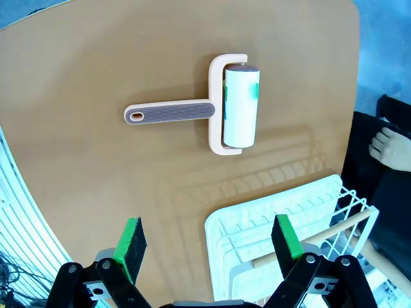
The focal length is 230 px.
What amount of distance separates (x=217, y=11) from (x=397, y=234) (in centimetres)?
65.3

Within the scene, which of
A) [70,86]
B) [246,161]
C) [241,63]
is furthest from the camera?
[246,161]

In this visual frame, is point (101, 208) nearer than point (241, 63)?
No

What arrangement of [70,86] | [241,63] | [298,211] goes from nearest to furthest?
[70,86]
[241,63]
[298,211]

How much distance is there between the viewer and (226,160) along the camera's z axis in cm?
35.6

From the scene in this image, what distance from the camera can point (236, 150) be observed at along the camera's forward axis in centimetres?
33.6

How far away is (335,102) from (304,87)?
0.084 meters

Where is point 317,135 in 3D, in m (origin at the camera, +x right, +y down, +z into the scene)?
(0.203, -0.041, 0.386)

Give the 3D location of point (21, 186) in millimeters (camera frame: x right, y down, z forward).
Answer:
(-350, 56, 344)

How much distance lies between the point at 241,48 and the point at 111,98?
180mm

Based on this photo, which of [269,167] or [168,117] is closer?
[168,117]

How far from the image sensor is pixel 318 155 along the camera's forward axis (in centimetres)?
40.9

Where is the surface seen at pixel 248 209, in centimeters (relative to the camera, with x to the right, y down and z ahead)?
(7.8, 9.1, 40.3)

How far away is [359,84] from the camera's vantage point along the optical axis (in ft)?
4.315

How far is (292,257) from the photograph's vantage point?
0.325ft

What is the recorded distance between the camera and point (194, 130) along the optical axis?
31.8 cm

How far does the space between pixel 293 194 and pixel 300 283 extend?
366 millimetres

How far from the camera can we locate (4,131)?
9.25 inches

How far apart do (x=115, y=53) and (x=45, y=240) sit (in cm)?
44.5

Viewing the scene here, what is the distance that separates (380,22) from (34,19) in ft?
6.295

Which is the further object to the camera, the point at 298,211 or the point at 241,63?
the point at 298,211

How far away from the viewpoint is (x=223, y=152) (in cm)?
33.3

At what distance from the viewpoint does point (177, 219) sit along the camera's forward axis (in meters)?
0.385
